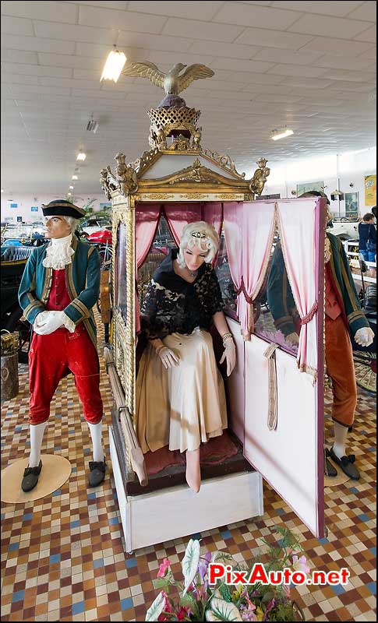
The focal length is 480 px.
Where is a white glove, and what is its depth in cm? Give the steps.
Position in the image: (229, 355)
Opposite edges: (228, 375), (229, 337)
Size in the image = sqrt((229 - 228)^2 + (375 - 337)^2) = 38 px
Real size ≈ 20.8 cm
Distance from the camera = focal length * real size / size in the image = 480 * 20.8 / 38 = 262.7 cm
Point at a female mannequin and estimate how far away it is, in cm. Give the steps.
Position in the image: (183, 352)
Opposite edges: (188, 483), (190, 223)
Size in the image = sqrt((190 - 188)^2 + (483 - 223)^2) = 260 px
Real size ≈ 142.2 cm
Distance from the camera = focal length * real size / size in the image = 480 * 142.2 / 260 = 262.5 cm
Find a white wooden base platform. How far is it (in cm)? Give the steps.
Position in the image: (185, 505)
Opposite edges: (120, 512), (262, 498)
Size in the image = sqrt((262 - 120)^2 + (512 - 498)^2) = 143 px
Real size ≈ 74.4 cm
Distance from the camera = focal length * real size / size in the image = 480 * 74.4 / 143 = 249.7 cm
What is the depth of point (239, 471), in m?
2.59
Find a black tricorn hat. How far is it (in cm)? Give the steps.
Position in the image: (62, 209)
Opposite edges: (41, 206), (84, 212)
Size in the image = sqrt((84 - 41)^2 + (212 - 206)^2) = 43 px
Real size ≈ 23.9 cm
Distance from the camera = focal length * real size / size in the image = 480 * 23.9 / 43 = 266.8 cm
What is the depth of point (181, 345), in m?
2.57
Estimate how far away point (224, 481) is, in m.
2.54
